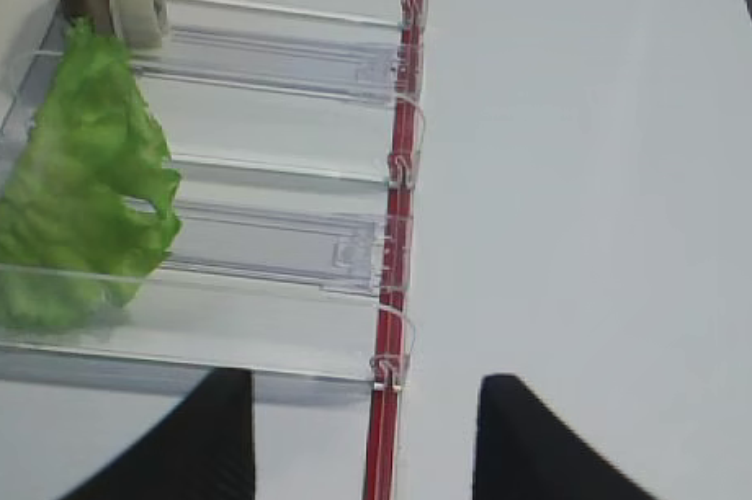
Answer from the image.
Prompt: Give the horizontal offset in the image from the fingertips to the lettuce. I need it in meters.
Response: Left by 0.110 metres

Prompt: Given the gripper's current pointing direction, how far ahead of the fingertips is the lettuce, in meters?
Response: 0.172 metres

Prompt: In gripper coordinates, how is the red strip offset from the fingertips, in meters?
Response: Right by 0.003 metres, down by 0.116 metres and forward by 0.137 metres

